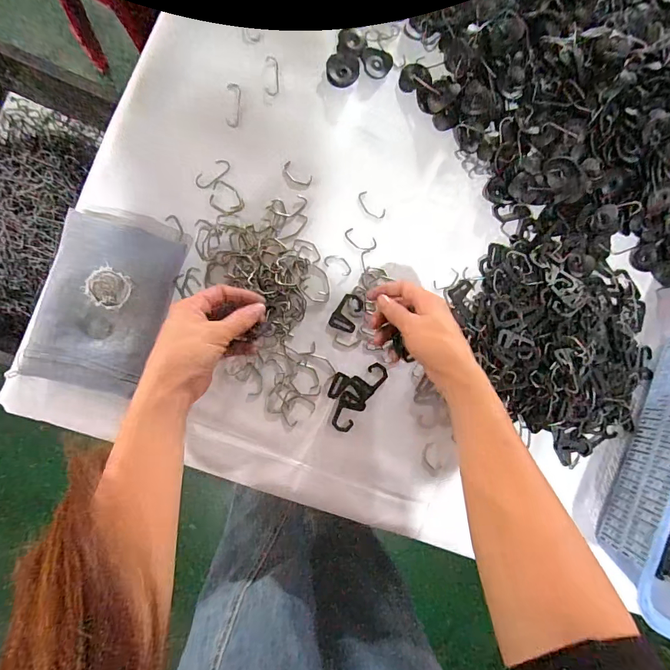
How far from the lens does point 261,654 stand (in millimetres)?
378

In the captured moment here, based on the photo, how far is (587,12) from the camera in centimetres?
46.5

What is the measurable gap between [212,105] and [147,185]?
111 millimetres

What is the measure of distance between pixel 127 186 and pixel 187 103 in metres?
0.109

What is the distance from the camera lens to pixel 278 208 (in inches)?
17.38

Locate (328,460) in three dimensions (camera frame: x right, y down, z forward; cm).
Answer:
(-0.8, 14.0, 44.9)

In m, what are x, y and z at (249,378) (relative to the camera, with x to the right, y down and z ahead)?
(-0.093, 0.047, 0.434)

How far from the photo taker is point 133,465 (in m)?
0.275

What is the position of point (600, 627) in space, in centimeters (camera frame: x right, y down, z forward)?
(15.8, 17.4, 23.9)

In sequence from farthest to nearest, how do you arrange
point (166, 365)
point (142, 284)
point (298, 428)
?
point (298, 428) → point (142, 284) → point (166, 365)

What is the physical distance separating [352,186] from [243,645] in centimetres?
48.6

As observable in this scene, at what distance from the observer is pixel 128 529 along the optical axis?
26.2 cm

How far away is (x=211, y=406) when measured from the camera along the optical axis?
0.425 meters

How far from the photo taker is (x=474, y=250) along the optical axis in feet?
1.567

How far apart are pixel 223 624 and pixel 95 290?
0.359 metres

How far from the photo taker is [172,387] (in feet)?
0.983

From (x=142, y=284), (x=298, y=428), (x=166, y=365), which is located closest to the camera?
(x=166, y=365)

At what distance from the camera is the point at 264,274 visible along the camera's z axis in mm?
431

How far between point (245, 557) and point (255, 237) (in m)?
0.390

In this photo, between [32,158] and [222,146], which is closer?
[222,146]

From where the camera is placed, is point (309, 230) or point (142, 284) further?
point (309, 230)

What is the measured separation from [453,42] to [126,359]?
1.638 feet

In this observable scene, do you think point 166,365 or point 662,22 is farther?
point 662,22
